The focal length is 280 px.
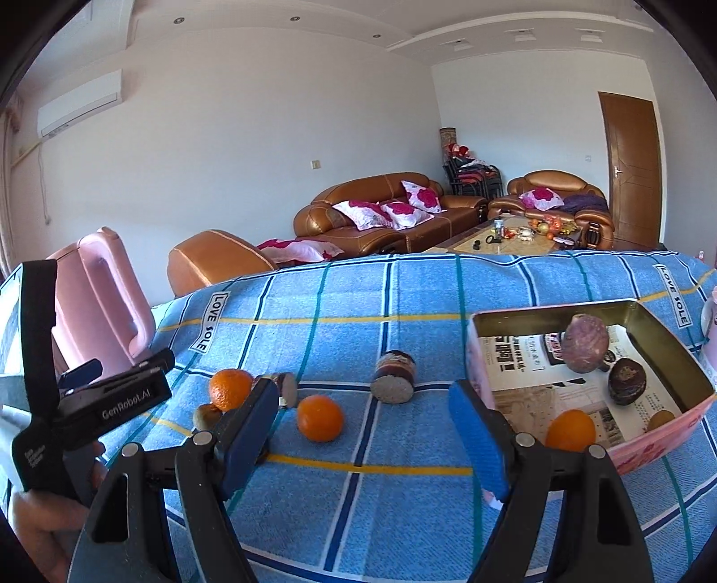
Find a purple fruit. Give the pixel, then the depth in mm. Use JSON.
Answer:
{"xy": [585, 343], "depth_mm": 162}

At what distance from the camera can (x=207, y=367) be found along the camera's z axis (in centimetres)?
28.7

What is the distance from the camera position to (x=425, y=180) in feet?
10.352

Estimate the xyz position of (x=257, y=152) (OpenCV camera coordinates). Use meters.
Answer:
(-0.914, -1.378, 2.022)

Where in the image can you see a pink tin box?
(663,431)

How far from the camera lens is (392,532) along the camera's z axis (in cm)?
11.6

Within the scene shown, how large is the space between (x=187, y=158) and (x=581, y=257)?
2.431 m

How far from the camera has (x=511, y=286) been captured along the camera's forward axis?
25.8 centimetres

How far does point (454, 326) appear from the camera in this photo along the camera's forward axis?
260 mm

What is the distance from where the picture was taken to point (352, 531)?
0.119 metres

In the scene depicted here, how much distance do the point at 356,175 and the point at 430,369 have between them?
2.991 metres

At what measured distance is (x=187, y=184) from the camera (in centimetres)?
170.2

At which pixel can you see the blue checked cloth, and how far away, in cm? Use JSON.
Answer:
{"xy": [403, 296], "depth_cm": 28.9}

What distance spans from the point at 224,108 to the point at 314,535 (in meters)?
2.671

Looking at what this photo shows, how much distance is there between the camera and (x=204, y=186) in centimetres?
180.1

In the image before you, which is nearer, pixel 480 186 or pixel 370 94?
pixel 370 94

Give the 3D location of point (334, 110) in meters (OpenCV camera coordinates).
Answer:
(-0.286, -2.128, 2.394)

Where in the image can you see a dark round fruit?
(626, 381)

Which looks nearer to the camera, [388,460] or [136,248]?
[388,460]

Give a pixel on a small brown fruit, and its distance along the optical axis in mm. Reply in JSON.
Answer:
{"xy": [206, 416], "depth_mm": 197}

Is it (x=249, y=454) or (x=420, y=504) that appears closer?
(x=249, y=454)

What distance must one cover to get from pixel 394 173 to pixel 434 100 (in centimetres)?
195.8
